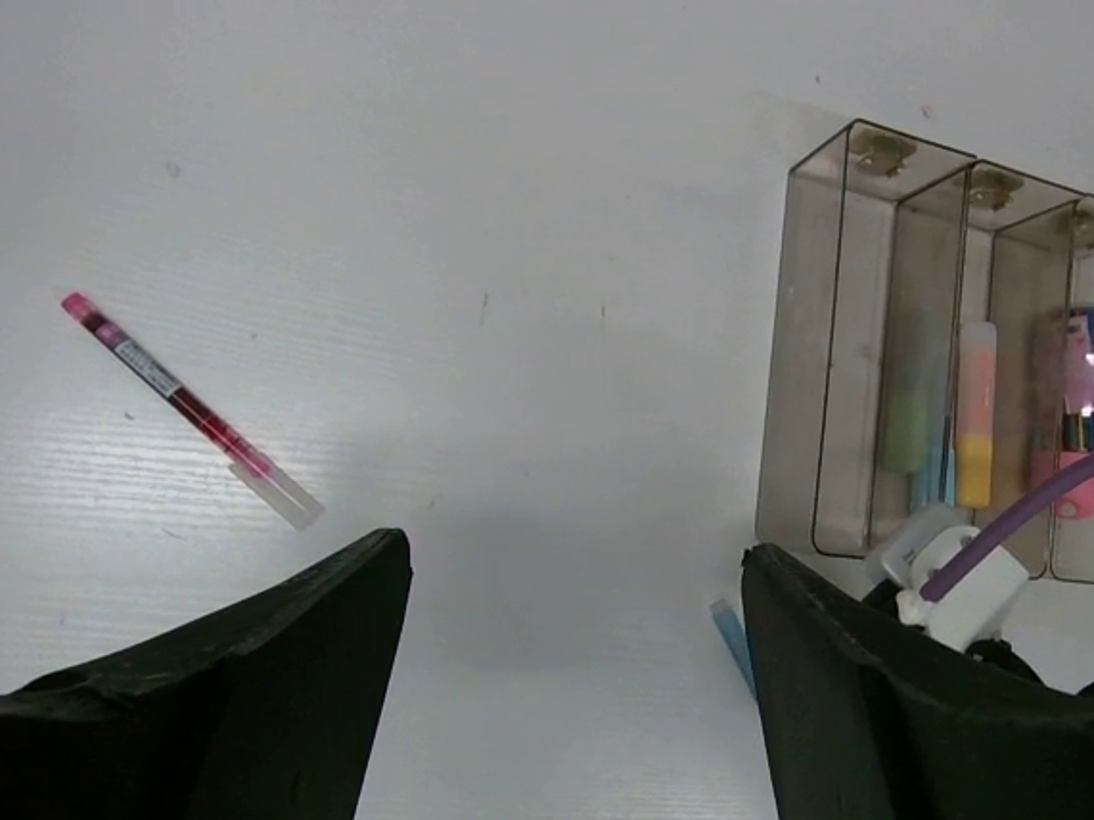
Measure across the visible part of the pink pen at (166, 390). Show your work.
Physical span ~ 14.2 cm
Endpoints: (64, 299), (313, 521)
Span in pixels = sqrt((313 - 64)**2 + (521 - 299)**2) = 334 px
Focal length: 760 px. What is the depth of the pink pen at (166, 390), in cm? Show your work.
Distance from the camera = focal length * physical span / span in pixels = 760 * 14.2 / 334 = 32.3 cm
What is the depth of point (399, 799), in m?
0.367
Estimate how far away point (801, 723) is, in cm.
10.4
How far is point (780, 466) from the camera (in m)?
0.439
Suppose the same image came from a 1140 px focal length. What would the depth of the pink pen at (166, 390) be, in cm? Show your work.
Distance from the camera = focal length * physical span / span in pixels = 1140 * 14.2 / 334 = 48.5 cm
